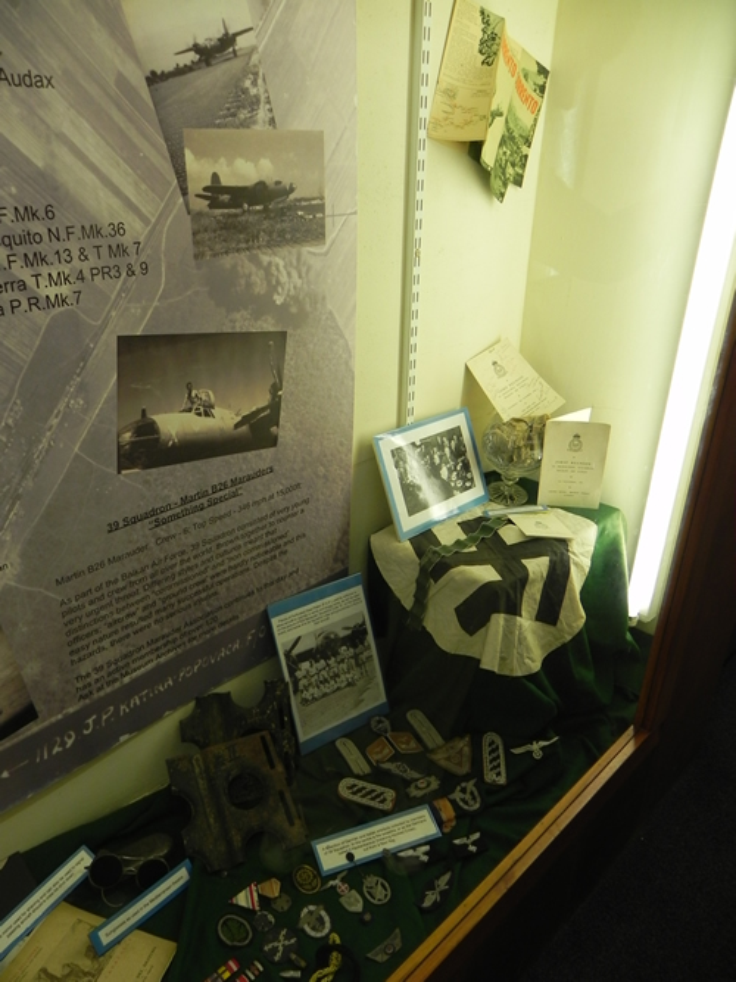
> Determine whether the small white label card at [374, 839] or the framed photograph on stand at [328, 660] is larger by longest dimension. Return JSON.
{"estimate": "framed photograph on stand"}
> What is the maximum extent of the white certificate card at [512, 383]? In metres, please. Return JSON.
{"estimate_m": 0.2}
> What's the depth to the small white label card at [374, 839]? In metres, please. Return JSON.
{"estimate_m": 1.4}
